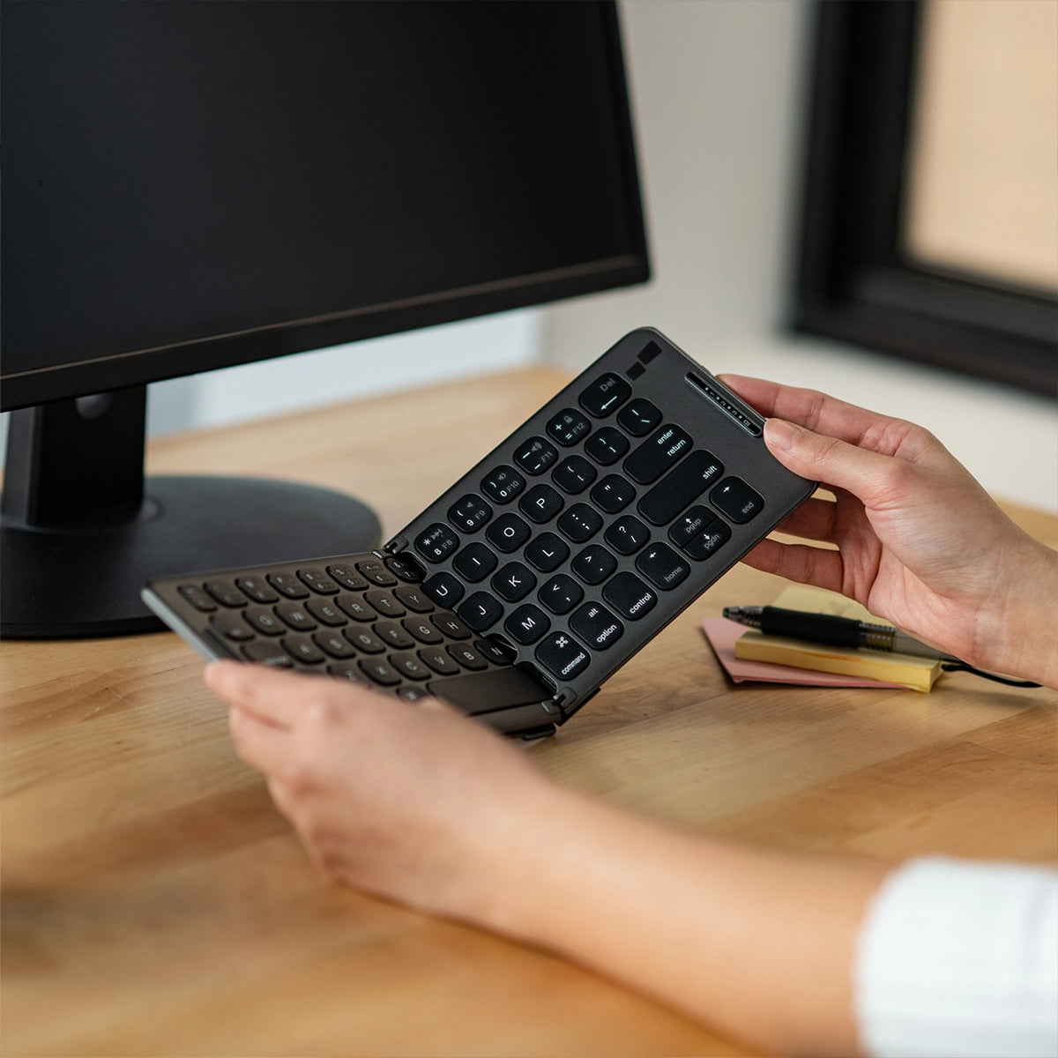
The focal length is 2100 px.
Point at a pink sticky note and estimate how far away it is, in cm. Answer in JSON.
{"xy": [769, 670], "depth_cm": 85.7}
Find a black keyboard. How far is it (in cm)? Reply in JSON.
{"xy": [525, 551], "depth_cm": 82.9}
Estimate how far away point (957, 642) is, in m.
0.85
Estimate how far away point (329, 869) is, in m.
0.71
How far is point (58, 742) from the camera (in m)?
0.78
